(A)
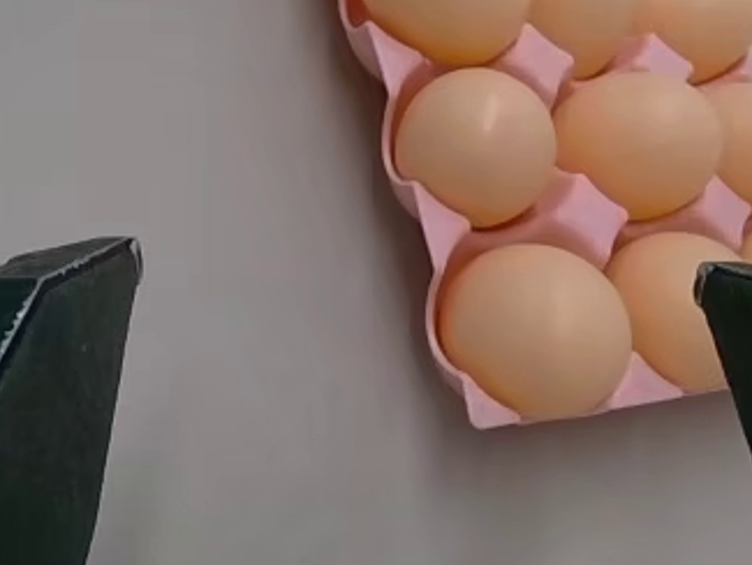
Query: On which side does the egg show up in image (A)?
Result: right
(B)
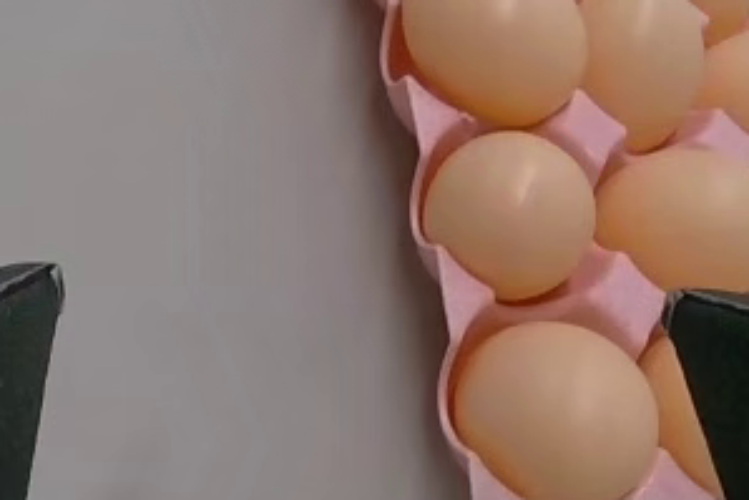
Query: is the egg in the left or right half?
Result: right
